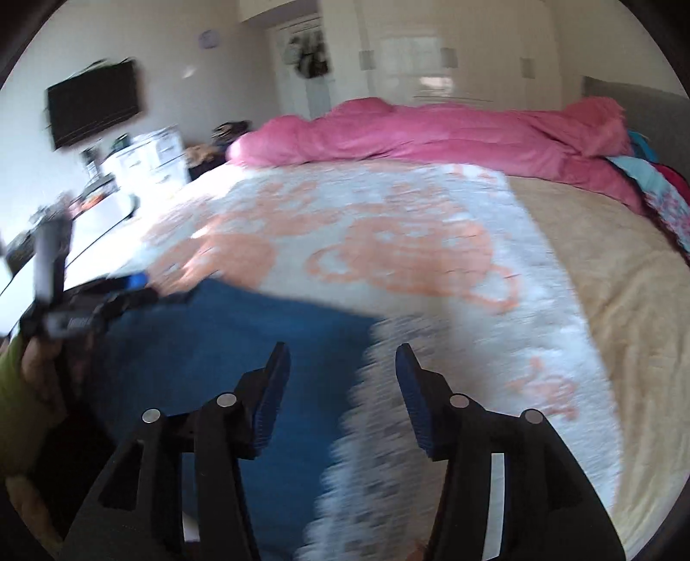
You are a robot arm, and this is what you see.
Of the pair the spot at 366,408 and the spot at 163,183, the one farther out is the spot at 163,183.
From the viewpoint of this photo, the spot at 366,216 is 0.421 metres away.
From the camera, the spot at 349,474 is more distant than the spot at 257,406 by 0.055 metres.
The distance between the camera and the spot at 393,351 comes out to 0.184 metres.
